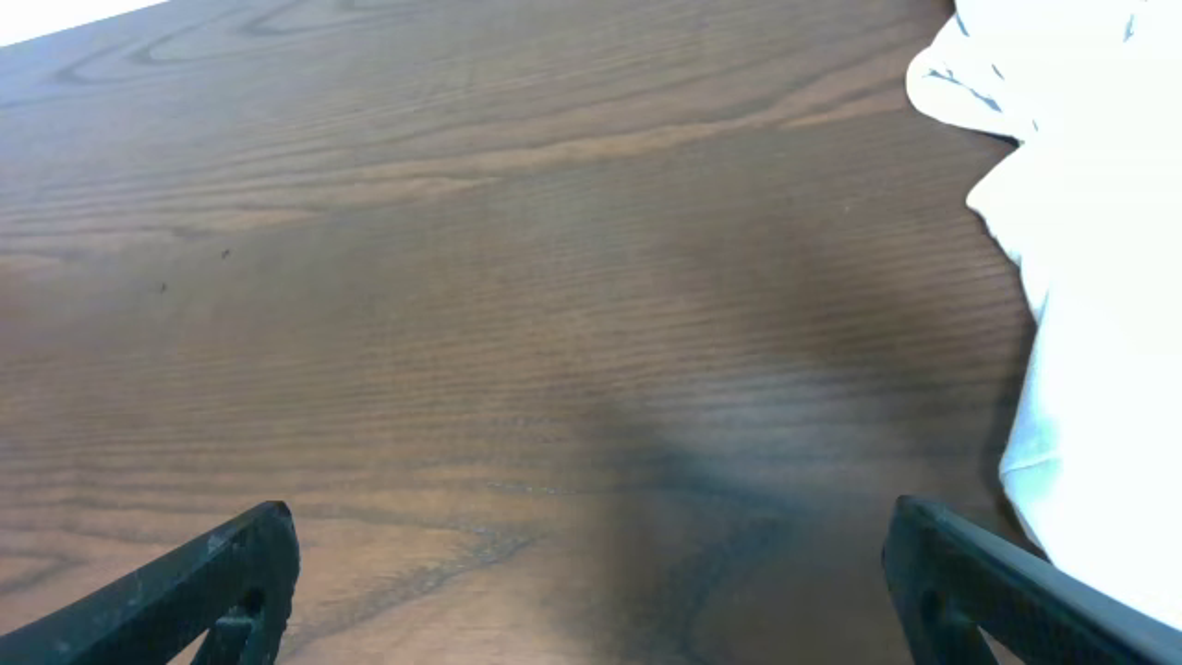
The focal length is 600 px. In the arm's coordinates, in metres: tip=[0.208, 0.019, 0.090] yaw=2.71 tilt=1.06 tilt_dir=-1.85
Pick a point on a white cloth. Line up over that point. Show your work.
White cloth: at (1048, 72)
Spot straight below the gripper: (669, 638)
Offset right in the picture ~ 0.164 m
Offset up in the picture ~ 0.191 m
Picture right, in the arm's axes = (cos(yaw), sin(yaw)) = (cos(2.71), sin(2.71)) = (-0.908, 0.418)
Picture up, in the arm's axes = (-sin(yaw), cos(yaw)) = (-0.418, -0.908)
Move = offset right * picture right + offset up * picture up = 0.164 * (-0.908, 0.418) + 0.191 * (-0.418, -0.908) = (-0.229, -0.105) m
Target = tip + move = (0.208, 0.019) + (-0.229, -0.105) = (-0.021, -0.086) m
Length of the move = sqrt((-0.229)**2 + (-0.105)**2) = 0.252 m
Lined up already (within 0.02 m)? 0.252 >= 0.02, so no
